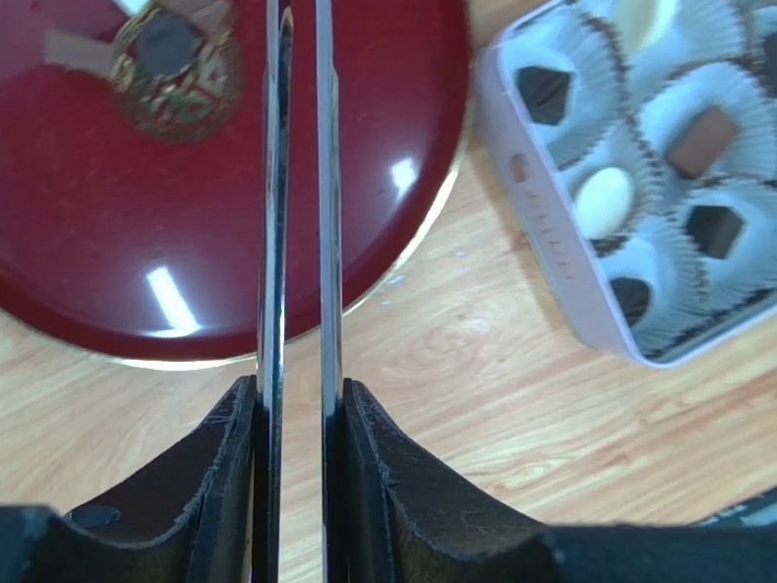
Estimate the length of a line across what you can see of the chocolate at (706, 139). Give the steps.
Physical size ≈ 4.0 cm
Endpoints: (677, 171), (728, 116)
Size in pixels = √((728 - 677)² + (171 - 116)²) = 75 px
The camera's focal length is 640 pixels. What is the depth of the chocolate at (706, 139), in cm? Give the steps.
Depth = focal length · physical size / size in pixels = 640 · 4.0 / 75 = 34.1 cm
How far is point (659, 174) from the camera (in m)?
0.321
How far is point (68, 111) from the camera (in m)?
0.333
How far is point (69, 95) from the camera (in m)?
0.332
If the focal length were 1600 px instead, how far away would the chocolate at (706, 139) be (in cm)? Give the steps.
Depth = focal length · physical size / size in pixels = 1600 · 4.0 / 75 = 85.3 cm
